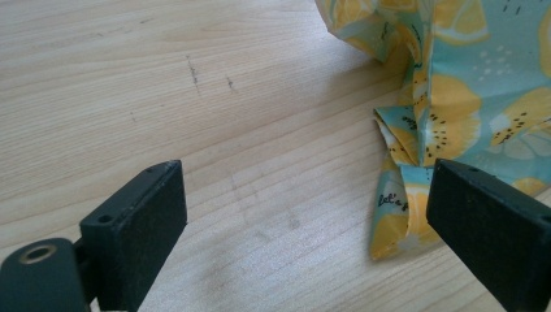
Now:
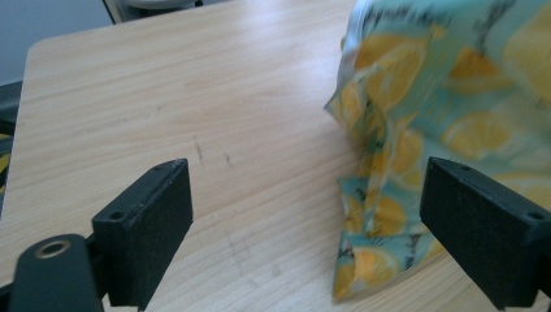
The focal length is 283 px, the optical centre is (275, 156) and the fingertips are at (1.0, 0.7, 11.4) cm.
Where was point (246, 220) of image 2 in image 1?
[253, 158]
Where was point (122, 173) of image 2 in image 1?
[95, 97]
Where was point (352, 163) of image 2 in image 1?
[391, 92]
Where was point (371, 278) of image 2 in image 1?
[426, 233]
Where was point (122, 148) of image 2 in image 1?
[96, 68]
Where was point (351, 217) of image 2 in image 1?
[401, 147]
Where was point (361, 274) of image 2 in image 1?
[415, 227]
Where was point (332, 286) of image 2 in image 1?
[367, 242]
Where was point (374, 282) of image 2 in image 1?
[429, 238]
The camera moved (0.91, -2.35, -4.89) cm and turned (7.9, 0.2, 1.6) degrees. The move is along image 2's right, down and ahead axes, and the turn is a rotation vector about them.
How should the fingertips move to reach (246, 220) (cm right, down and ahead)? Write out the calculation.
In image 1: (253, 158)
Lens distortion: small
Without the rotation = (253, 158) rotated by (-7.9, -0.2, -1.6) degrees = (252, 198)
Disparity in y = 198 - 220 = -22 px
Pixels from centre = 198 - 156 = 42 px
Depth = (focal length * move down - pixels from centre * move ahead) / disparity = (283 * (-2.35) - 42 * (-4.89)) / (-22) = (-665.05 - (-205.38)) / (-22) = -459.67 / (-22) = 20.9 cm
Right of the camera = (x - centre x) * depth / focal length = (246 - 275) * 20.9 / 283 = -2.1 cm
Down from the camera = (y - centre y) * depth / focal length = (220 - 156) * 20.9 / 283 = 4.7 cm
Offset = (right, down, depth) - fingertips = (-2.1, 4.7, 20.9) - (1.0, 0.7, 11.4) = (-3.1, 4.0, 9.5) cm
Between the fingers? no
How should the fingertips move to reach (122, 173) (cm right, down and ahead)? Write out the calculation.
In image 1: (95, 97)
Lens distortion: small
Without the rotation = (95, 97) rotated by (-7.9, -0.2, -1.6) degrees = (96, 142)
Disparity in y = 142 - 173 = -31 px
Pixels from centre = 142 - 156 = -14 px
Depth = (focal length * move down - pixels from centre * move ahead) / disparity = (283 * (-2.35) - (-14) * (-4.89)) / (-31) = (-665.05 - 68.46) / (-31) = -733.51 / (-31) = 23.7 cm
Right of the camera = (x - centre x) * depth / focal length = (122 - 275) * 23.7 / 283 = -12.8 cm
Down from the camera = (y - centre y) * depth / focal length = (173 - 156) * 23.7 / 283 = 1.4 cm
Offset = (right, down, depth) - fingertips = (-12.8, 1.4, 23.7) - (1.0, 0.7, 11.4) = (-13.8, 0.7, 12.3) cm
Between the fingers? no
